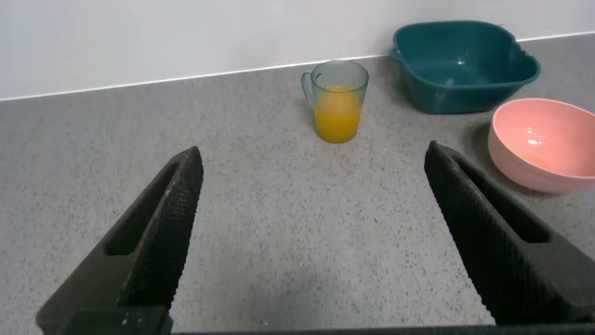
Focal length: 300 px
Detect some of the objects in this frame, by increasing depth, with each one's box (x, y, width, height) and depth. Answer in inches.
pink bowl: [488, 99, 107, 94]; 17.1 in
orange juice: [314, 86, 48, 57]; 17.7 in
glass mug: [301, 60, 68, 83]; 18.7 in
teal plastic basin: [390, 21, 150, 93]; 23.7 in

